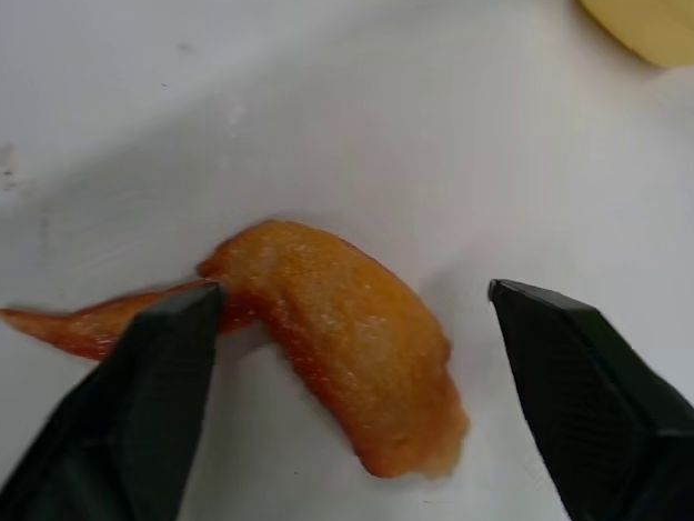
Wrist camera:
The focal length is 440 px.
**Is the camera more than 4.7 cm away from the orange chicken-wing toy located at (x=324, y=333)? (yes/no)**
yes

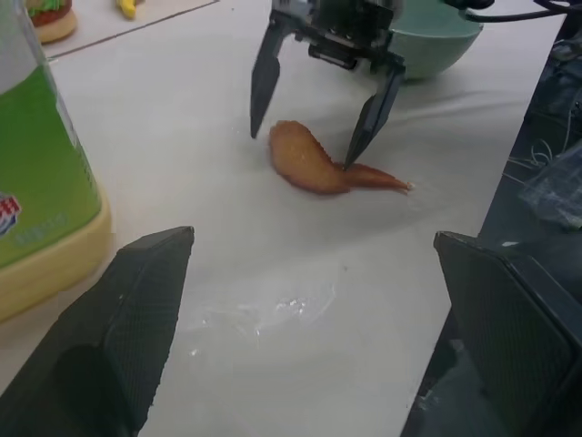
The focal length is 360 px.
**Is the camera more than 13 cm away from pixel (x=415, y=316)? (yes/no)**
yes

